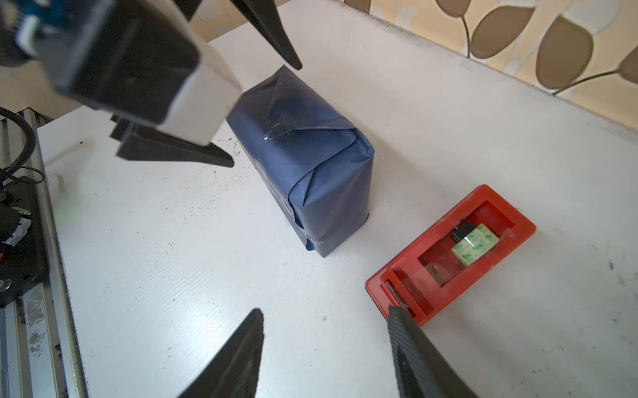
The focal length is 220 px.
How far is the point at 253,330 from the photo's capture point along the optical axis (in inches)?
3.35

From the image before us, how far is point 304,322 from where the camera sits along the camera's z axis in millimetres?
242

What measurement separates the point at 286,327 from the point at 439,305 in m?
0.155

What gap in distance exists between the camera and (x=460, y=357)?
217mm

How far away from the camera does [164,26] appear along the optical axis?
0.068 metres

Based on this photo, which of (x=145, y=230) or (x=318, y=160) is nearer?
(x=318, y=160)

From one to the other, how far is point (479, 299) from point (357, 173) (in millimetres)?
193

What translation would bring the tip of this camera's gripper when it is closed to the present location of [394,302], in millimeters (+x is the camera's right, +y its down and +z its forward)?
(61, 37, 101)

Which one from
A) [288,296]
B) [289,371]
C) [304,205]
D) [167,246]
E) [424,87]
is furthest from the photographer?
[424,87]

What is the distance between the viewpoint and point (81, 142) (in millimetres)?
415

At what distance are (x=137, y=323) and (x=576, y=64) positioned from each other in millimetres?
700

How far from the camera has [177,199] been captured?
33.4cm

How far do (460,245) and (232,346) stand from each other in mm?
196

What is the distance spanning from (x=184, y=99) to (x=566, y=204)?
0.414 m

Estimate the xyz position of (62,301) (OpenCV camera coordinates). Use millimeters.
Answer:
(-323, 123, 276)

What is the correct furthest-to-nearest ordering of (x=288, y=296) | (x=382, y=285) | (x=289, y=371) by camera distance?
1. (x=288, y=296)
2. (x=289, y=371)
3. (x=382, y=285)

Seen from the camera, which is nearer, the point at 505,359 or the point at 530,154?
the point at 505,359

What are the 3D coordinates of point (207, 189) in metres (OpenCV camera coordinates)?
(-0.176, -0.008, 0.338)

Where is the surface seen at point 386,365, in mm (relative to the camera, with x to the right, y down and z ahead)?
(61, 156, 219)

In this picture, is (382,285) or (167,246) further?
(167,246)

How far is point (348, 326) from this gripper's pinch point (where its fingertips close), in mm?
165

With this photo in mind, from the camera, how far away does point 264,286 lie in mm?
264

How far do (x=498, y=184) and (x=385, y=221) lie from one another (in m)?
0.164

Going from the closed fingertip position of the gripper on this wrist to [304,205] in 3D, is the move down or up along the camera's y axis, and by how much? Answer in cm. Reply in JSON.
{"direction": "up", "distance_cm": 4.4}

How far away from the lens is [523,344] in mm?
218

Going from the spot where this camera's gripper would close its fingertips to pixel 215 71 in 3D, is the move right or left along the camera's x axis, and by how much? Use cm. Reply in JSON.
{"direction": "left", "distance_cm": 4.1}

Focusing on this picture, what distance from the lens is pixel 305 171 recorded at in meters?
0.173
